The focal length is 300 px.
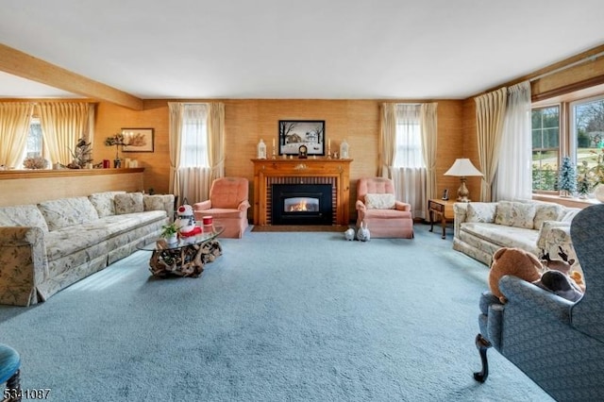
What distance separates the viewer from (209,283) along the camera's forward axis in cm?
325

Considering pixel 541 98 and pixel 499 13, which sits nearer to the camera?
pixel 499 13

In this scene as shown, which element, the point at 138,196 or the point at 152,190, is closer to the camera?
the point at 138,196

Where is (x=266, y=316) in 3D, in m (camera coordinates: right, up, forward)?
(-0.29, -0.96, 2.51)

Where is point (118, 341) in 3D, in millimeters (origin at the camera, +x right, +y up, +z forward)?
(-1308, -998, 2148)

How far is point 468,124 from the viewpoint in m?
6.36

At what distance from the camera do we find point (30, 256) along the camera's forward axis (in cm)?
269

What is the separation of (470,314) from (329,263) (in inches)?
68.9

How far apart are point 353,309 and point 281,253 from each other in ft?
6.29

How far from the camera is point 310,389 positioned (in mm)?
1680

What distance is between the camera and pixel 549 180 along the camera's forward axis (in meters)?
4.83

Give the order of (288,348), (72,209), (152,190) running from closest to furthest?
(288,348) < (72,209) < (152,190)

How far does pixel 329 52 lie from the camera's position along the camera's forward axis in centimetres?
386

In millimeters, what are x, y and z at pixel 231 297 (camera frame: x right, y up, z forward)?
(-673, -927, 2889)

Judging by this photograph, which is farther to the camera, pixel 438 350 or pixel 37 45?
pixel 37 45

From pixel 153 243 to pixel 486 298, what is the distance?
4441 millimetres

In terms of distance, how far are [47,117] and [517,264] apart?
27.2 feet

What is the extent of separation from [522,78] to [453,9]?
3008 mm

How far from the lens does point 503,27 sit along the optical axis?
3.15 meters

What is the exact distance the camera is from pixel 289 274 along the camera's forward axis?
3533mm

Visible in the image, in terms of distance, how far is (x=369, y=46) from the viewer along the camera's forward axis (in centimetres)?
367

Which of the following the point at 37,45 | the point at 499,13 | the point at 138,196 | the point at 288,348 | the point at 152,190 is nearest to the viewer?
the point at 288,348

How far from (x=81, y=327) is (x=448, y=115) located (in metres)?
7.03
